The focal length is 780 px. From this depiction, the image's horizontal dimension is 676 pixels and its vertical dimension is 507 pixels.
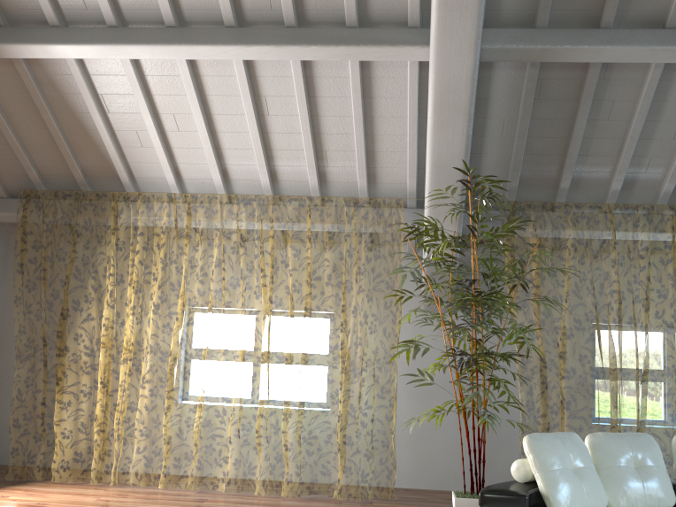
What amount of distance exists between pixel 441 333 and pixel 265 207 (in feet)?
26.2

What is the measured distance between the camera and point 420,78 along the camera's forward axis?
584cm

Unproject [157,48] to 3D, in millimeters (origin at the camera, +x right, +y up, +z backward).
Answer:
(-1257, 1427, -5485)

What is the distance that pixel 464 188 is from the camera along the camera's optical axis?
5.60 m

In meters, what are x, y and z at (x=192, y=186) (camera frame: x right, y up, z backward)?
(-1.32, 0.61, -7.15)

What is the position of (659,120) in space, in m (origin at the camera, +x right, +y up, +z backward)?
(2.46, 1.02, -5.99)

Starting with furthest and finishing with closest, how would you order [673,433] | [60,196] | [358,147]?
[60,196] → [673,433] → [358,147]

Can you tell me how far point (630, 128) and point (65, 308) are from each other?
850 inches

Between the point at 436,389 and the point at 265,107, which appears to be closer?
the point at 265,107

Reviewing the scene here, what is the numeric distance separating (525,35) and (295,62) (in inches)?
64.4

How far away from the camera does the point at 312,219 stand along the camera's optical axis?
47.3 ft

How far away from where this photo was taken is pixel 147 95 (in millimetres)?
6235

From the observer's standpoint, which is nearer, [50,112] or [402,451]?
[50,112]

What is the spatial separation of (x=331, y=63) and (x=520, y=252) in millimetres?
7797

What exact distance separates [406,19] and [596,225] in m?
7.61

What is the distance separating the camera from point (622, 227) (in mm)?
11843

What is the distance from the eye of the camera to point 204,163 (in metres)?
6.87

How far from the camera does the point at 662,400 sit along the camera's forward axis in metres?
11.3

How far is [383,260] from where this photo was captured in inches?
548

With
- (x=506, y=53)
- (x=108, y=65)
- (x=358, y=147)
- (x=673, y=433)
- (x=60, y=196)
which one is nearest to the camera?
(x=506, y=53)

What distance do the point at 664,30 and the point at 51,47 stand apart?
4193 mm

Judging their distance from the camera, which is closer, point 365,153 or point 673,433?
point 365,153

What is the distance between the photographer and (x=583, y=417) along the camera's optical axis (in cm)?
1142
